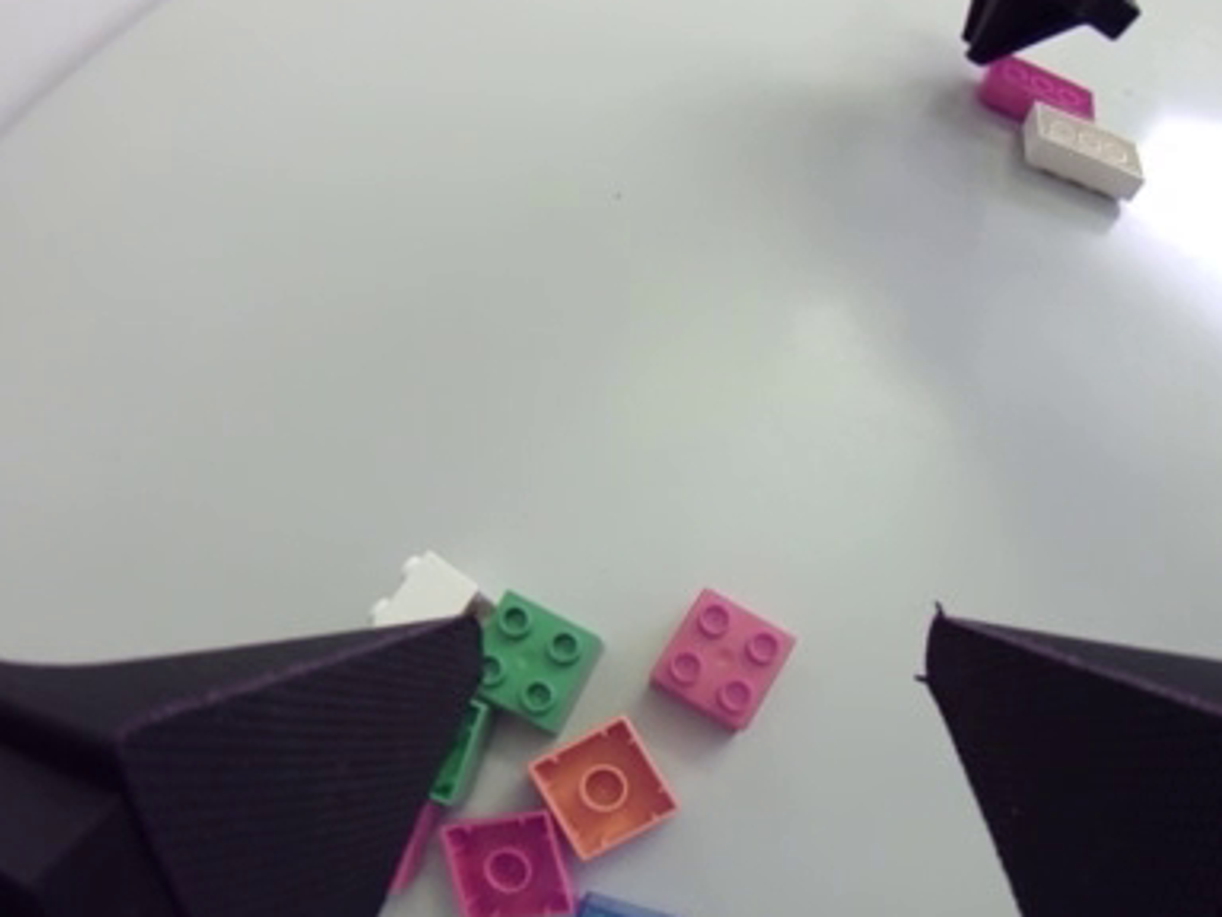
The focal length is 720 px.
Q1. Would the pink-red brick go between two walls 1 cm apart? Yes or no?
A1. no

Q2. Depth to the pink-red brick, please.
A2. 19.9 cm

